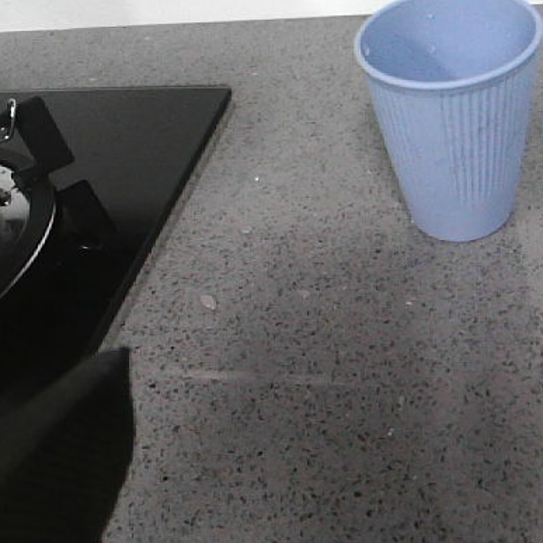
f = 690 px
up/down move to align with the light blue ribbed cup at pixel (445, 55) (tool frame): 22mm up
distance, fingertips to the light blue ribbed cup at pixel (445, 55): 252mm
